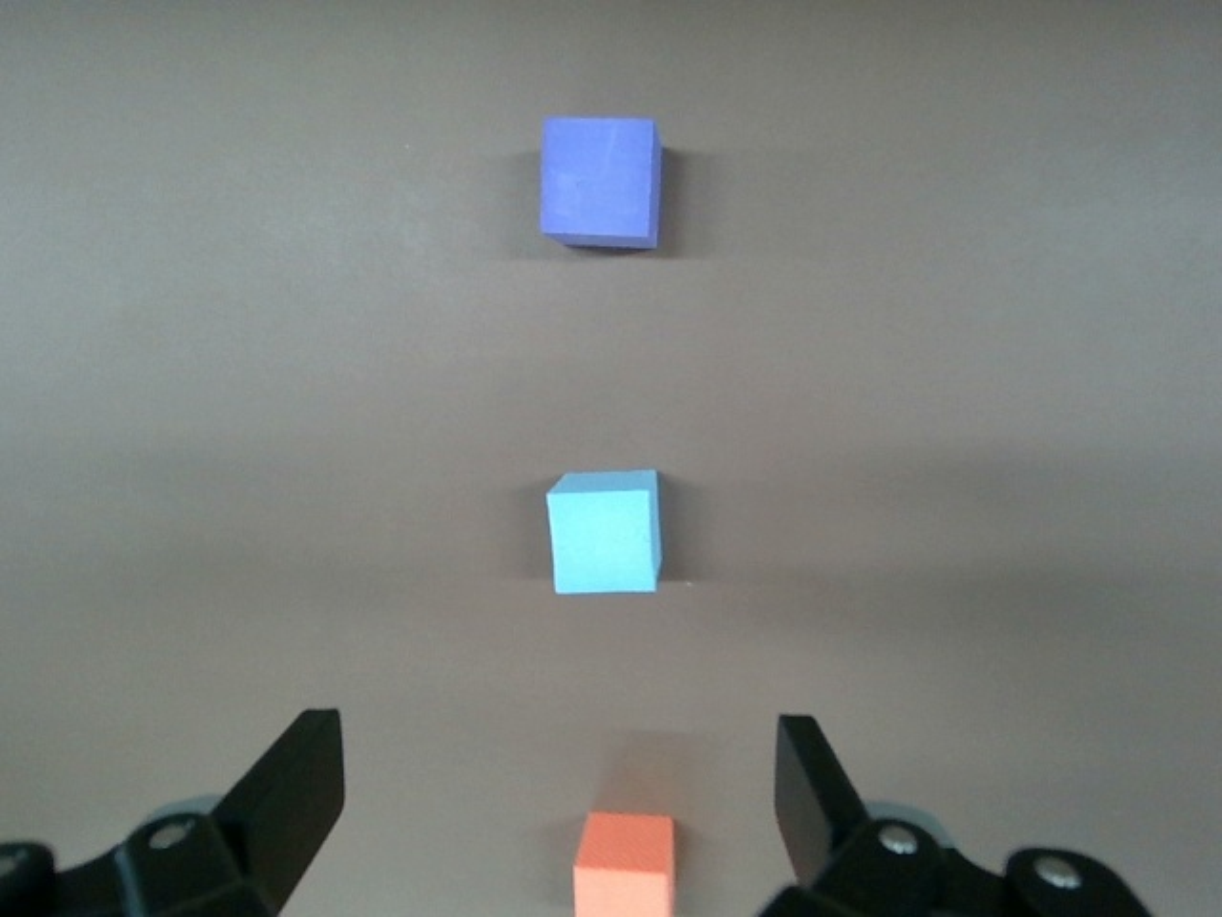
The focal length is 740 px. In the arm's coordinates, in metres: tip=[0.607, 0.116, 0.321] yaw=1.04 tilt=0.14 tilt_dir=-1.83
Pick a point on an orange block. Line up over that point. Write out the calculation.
Orange block: pixel (625, 858)
Spot straight below the gripper: (655, 492)
Gap right in the picture: about -0.021 m
Gap up in the picture: about -0.248 m
Picture right, in the arm's axes = (cos(yaw), sin(yaw)) = (cos(1.04), sin(1.04)) = (0.506, 0.862)
Picture up, in the arm's axes = (-sin(yaw), cos(yaw)) = (-0.862, 0.506)
Move = gap right * picture right + gap up * picture up = -0.021 * (0.506, 0.862) + (-0.248) * (-0.862, 0.506) = (0.203, -0.144) m
New position = tip + move = (0.607, 0.116) + (0.203, -0.144) = (0.810, -0.028) m
Length of the move = sqrt(0.203^2 + (-0.144)^2) = 0.249 m
Lined up before moving (within 0.02 m)? 0.249 >= 0.02, so no
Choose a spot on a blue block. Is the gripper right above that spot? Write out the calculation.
Blue block: pixel (600, 199)
Spot straight below the gripper: (655, 492)
Gap right in the picture: about -0.027 m
Gap up in the picture: about 0.163 m
Picture right, in the arm's axes = (cos(yaw), sin(yaw)) = (cos(1.04), sin(1.04)) = (0.506, 0.862)
Picture up, in the arm's axes = (-sin(yaw), cos(yaw)) = (-0.862, 0.506)
Move = gap right * picture right + gap up * picture up = -0.027 * (0.506, 0.862) + 0.163 * (-0.862, 0.506) = (-0.154, 0.059) m
New position = tip + move = (0.607, 0.116) + (-0.154, 0.059) = (0.453, 0.175) m
Length of the move = sqrt((-0.154)^2 + 0.059^2) = 0.165 m
Lined up (within 0.02 m)? 0.165 >= 0.02, so no
